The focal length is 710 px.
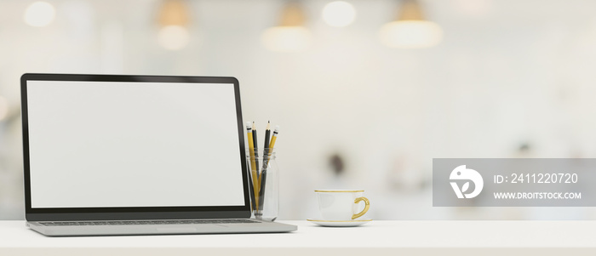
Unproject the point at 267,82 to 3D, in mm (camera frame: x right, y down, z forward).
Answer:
(-67, -99, 1562)

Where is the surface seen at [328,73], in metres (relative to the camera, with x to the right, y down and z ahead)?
(0.07, -0.12, 1.57)

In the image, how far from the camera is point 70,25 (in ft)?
5.04

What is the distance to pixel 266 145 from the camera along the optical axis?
4.76ft

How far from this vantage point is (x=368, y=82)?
1572 mm

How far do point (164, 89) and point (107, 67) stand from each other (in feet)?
0.54

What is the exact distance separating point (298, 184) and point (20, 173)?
0.59 m

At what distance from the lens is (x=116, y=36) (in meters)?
1.54

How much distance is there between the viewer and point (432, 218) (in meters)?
1.56

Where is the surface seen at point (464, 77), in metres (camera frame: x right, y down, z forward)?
(0.37, -0.11, 1.58)

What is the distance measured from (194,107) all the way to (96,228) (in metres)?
0.43

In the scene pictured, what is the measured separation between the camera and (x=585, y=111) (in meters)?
1.58

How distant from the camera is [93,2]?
5.07 ft

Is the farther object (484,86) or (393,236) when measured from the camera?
(484,86)

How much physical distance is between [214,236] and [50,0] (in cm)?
75

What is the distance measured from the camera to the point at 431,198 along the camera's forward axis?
1561 millimetres

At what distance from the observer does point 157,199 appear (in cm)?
138

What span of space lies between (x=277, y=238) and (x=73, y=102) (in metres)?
0.57

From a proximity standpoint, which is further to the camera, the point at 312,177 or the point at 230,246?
the point at 312,177

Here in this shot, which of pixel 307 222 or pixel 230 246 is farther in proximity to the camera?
pixel 307 222

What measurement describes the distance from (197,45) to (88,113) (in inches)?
11.5
